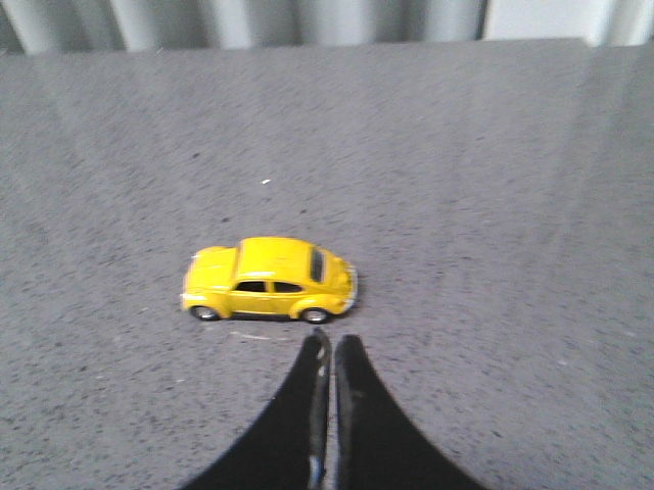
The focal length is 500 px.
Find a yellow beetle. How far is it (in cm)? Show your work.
Pixel: (269, 276)
Opposite edges: (185, 277), (357, 281)
Size in the image = sqrt((357 - 185)^2 + (281 - 277)^2) = 172 px
Actual size ≈ 10.9 cm
Distance from the camera = focal length * actual size / size in the image = 500 * 10.9 / 172 = 31.7 cm
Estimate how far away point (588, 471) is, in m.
0.250
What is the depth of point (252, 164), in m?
0.429
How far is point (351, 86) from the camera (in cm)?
51.4
